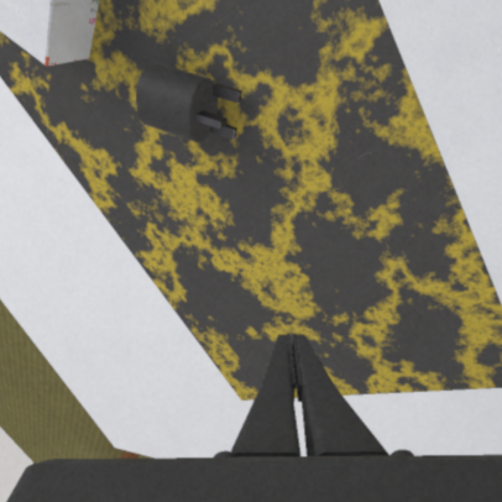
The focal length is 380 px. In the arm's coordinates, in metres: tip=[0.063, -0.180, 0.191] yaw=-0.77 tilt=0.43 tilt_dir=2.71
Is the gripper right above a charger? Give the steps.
Charger: pixel (183, 103)
Going straight down, the gripper lands at: (364, 189)
Gap right in the picture ≈ -0.099 m
Gap up in the picture ≈ 0.046 m
Picture right, in the arm's axes = (cos(yaw), sin(yaw)) = (cos(-0.77), sin(-0.77)) = (0.718, -0.696)
Picture up, in the arm's axes = (-sin(yaw), cos(yaw)) = (0.696, 0.718)
Move = gap right · picture right + gap up · picture up = -0.099 · (0.718, -0.696) + 0.046 · (0.696, 0.718) = (-0.039, 0.102) m
New position = tip + move = (0.063, -0.180) + (-0.039, 0.102) = (0.024, -0.078) m
Length of the move = √((-0.039)² + 0.102²) = 0.109 m
Lined up (within 0.02 m)? 0.109 ≥ 0.02, so no
